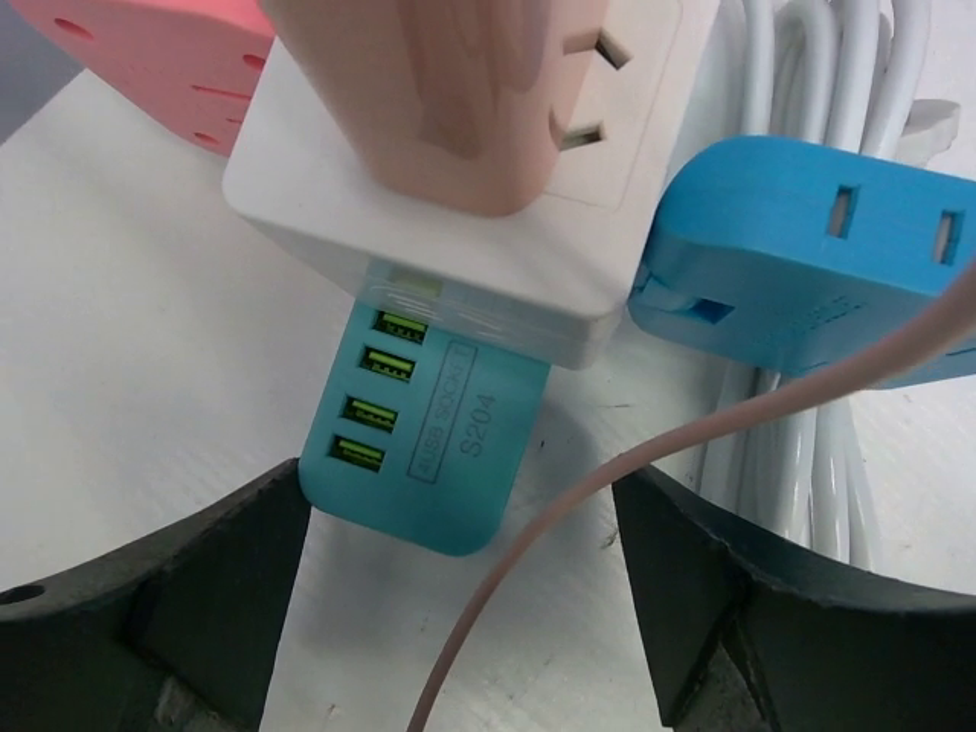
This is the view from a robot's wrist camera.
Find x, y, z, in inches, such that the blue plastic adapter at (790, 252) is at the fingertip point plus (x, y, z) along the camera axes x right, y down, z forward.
2.0, -1.6, -2.4
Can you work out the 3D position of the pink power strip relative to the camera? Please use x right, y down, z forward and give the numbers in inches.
-2.4, -2.4, 4.6
